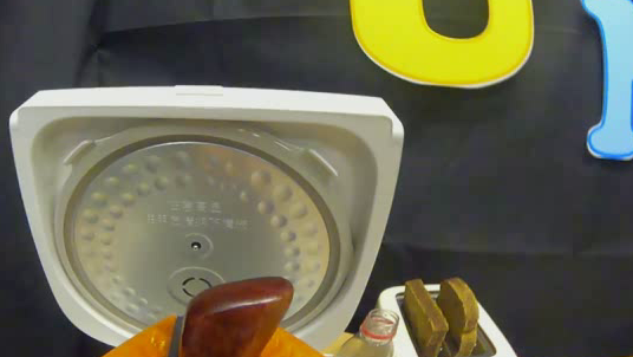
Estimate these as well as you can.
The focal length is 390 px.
**Is the surface at (350, 43) further back in the scene than the surface at (409, 300)? Write 1 for yes and 0 for no.**
1

**Is the surface at (417, 267) further back in the scene than the surface at (245, 352)? Write 1 for yes and 0 for no.**
1

**Is the surface at (449, 214) further back in the scene than the surface at (343, 102)? Write 1 for yes and 0 for no.**
1

**distance camera the surface at (408, 181)
[millimeters]**
565 mm

**Compute the norm of the vector from the surface at (350, 43) to the surface at (417, 267). [millimeters]**
405 mm

**Estimate the real-world distance between the surface at (343, 102) and the surface at (245, 352). [millimeters]**
160 mm

